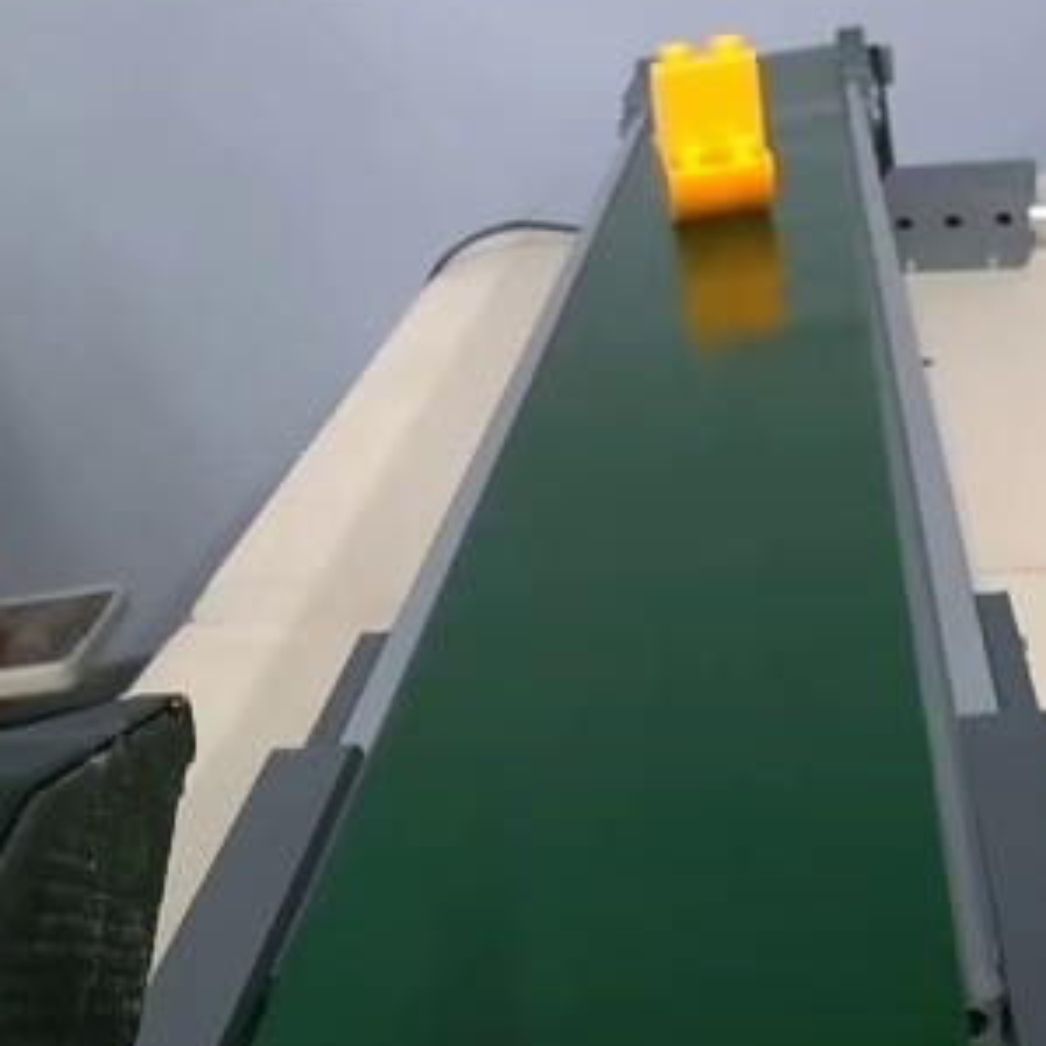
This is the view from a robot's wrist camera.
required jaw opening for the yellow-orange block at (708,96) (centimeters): 3
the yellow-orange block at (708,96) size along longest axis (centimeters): 5
